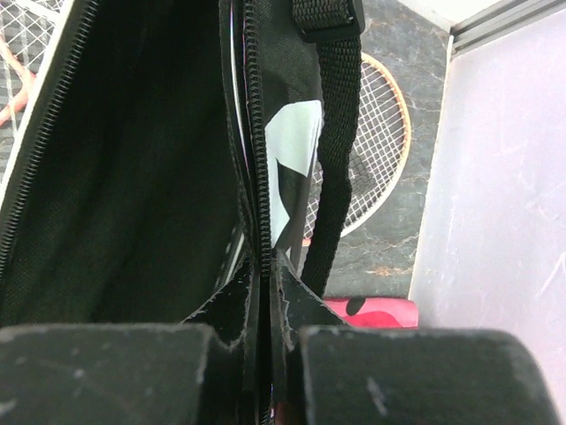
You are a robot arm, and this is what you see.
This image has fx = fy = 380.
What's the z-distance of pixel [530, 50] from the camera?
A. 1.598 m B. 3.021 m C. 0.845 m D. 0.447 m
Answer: D
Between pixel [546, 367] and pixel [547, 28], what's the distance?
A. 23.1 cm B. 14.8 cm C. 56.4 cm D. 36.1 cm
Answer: D
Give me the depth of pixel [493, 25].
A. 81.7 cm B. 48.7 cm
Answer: B
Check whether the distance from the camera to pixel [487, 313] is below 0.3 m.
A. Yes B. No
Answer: B
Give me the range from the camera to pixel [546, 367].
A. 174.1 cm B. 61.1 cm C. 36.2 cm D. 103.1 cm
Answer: C
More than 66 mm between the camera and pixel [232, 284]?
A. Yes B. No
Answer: A
